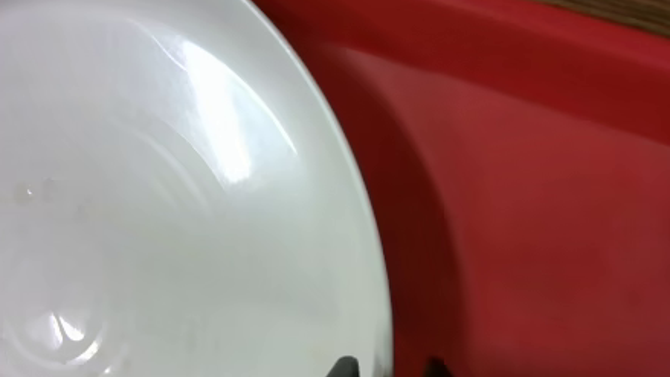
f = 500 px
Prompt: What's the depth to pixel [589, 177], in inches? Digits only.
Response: 4.0

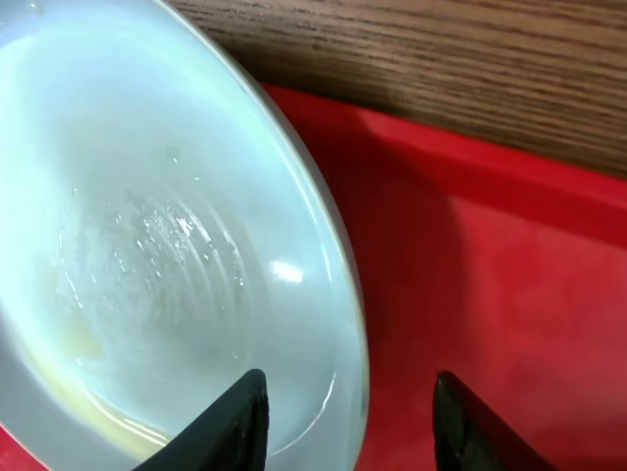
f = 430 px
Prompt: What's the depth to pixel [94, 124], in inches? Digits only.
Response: 4.8

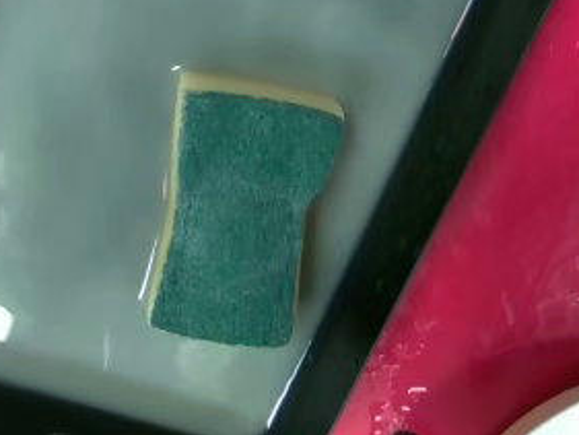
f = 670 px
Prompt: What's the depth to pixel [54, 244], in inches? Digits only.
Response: 9.9

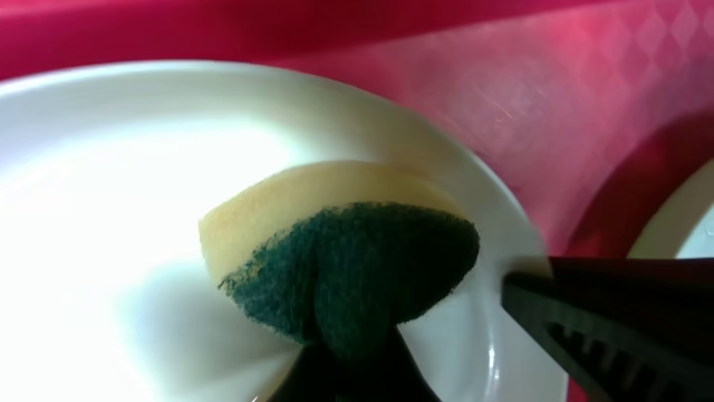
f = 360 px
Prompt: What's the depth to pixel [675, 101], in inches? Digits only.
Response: 5.3

